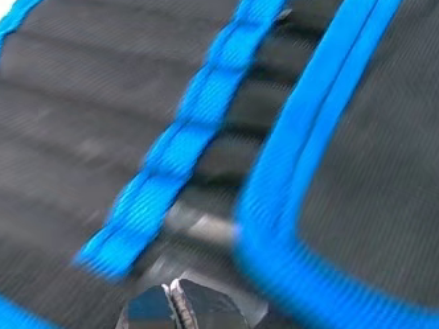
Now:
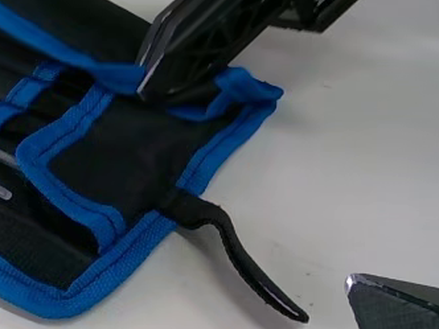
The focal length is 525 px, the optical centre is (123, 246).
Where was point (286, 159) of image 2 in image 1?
out of view
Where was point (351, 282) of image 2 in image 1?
out of view
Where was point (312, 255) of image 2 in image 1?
out of view
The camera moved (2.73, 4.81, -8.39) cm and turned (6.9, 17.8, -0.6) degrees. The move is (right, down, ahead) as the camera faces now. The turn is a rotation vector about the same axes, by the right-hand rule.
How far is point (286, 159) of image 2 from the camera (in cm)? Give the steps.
Same point in image 1: out of view, so can't triangulate
Depth by eye ≈ 20.3 cm
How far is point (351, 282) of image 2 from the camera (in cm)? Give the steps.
Same point in image 1: out of view, so can't triangulate
Depth by eye ≈ 10.2 cm
